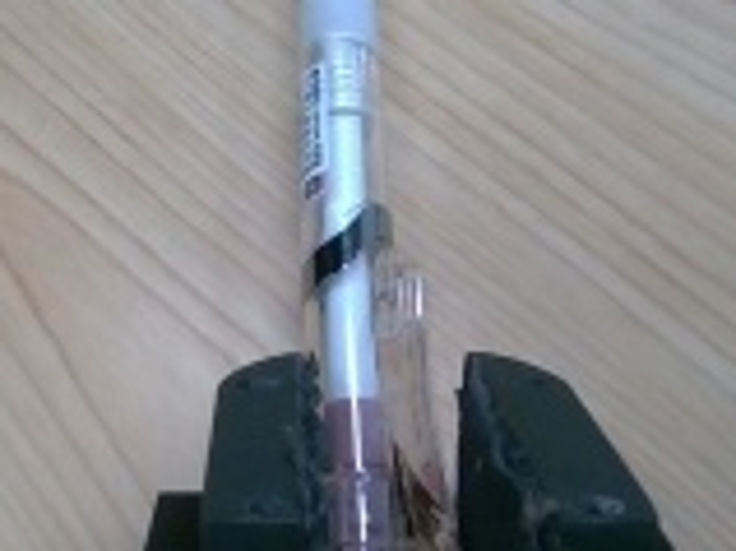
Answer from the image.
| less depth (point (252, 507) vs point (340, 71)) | point (252, 507) |
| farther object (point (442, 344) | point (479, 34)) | point (479, 34) |
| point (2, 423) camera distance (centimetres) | 11.8 |
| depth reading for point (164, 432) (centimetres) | 11.8 |
